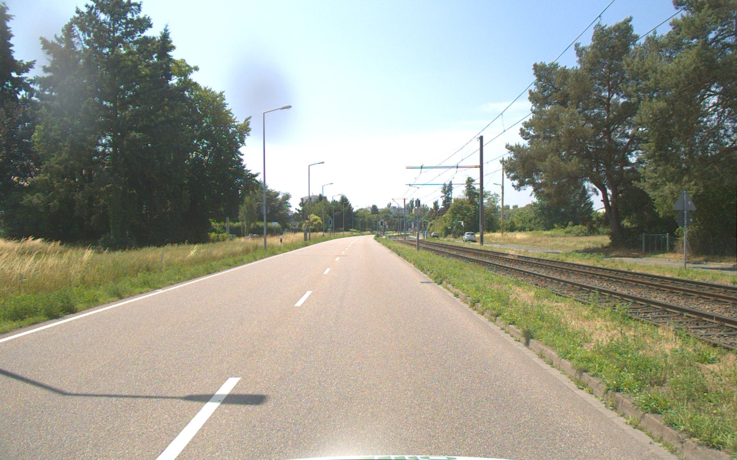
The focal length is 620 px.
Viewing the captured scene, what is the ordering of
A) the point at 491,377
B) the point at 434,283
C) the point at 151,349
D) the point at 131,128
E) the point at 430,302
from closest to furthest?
the point at 491,377 < the point at 151,349 < the point at 430,302 < the point at 434,283 < the point at 131,128

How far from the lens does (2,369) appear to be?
6451mm

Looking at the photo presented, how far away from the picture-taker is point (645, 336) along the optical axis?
7580 mm

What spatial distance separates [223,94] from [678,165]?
46.6 metres

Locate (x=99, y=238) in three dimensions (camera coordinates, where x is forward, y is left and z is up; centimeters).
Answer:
(4893, 2169, -90)

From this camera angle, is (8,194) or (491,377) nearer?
(491,377)

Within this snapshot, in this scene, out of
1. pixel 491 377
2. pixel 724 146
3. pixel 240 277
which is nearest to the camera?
pixel 491 377

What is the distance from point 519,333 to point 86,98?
46560 millimetres

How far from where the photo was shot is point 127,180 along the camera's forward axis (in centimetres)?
5078

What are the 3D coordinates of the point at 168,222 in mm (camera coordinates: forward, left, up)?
(59717, 19876, 300)

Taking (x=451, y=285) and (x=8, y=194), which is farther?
(x=8, y=194)

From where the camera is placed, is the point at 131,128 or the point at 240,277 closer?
the point at 240,277

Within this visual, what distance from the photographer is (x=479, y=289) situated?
13185 millimetres

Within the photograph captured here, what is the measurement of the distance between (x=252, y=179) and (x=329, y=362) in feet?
200

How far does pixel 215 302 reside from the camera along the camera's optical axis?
12.3 meters

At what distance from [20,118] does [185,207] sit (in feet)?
52.4

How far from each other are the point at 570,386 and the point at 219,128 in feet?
209

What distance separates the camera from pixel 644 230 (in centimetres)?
4324

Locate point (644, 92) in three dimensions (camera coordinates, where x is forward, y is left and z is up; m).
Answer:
(30.32, -13.19, 6.26)

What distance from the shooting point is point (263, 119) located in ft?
125

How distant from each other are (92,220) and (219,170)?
13194 mm

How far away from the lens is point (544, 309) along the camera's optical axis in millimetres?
9108

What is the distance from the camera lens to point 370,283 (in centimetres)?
1699
